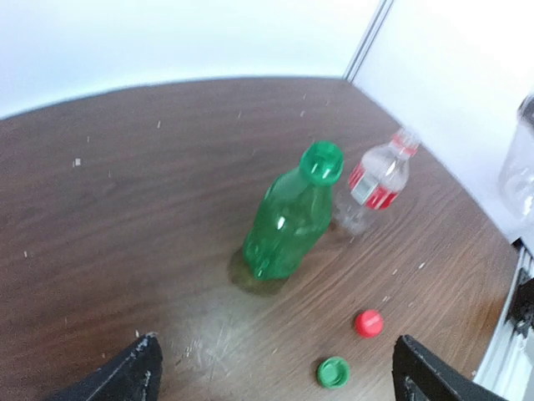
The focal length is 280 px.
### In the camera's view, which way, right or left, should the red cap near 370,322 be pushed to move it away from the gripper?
Right

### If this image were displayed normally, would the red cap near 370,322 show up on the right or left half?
Right

